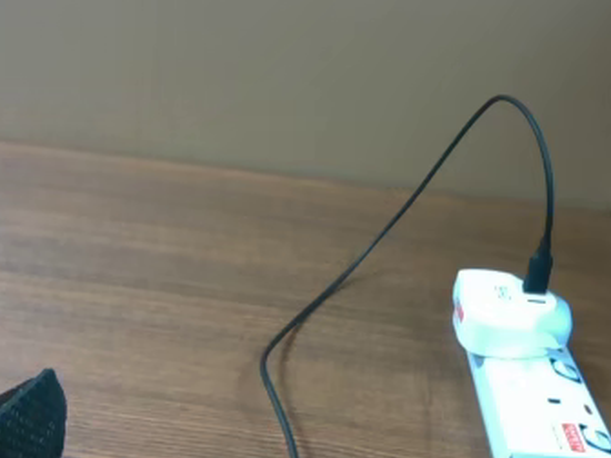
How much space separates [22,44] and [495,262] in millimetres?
507

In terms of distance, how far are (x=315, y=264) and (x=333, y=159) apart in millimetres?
176

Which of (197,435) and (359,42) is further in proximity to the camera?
(359,42)

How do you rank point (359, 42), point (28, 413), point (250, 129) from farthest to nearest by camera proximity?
point (250, 129) → point (359, 42) → point (28, 413)

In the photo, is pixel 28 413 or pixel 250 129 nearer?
pixel 28 413

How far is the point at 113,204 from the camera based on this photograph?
1.795 feet

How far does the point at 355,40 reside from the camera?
0.567 m

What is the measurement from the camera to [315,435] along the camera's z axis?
331 millimetres

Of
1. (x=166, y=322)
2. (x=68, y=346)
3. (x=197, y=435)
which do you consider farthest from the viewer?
(x=166, y=322)

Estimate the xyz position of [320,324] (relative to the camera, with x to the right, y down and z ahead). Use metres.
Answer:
(0.012, 0.066, 0.416)

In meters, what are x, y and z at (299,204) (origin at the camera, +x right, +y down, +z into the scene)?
(-0.005, -0.025, 0.577)

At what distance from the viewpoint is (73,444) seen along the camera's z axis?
0.316 metres

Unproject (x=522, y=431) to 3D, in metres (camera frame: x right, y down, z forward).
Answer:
(0.116, 0.107, 0.311)

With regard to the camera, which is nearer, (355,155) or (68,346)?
(68,346)

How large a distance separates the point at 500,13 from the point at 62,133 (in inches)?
18.44

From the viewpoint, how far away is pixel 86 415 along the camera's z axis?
0.333m

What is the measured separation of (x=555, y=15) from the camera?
1.764 feet

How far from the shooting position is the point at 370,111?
60.0cm

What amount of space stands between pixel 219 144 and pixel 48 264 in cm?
23.2

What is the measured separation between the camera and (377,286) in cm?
46.3

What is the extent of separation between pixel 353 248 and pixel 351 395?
176 millimetres

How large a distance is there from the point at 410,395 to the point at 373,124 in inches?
12.63

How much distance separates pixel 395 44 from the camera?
22.26 inches
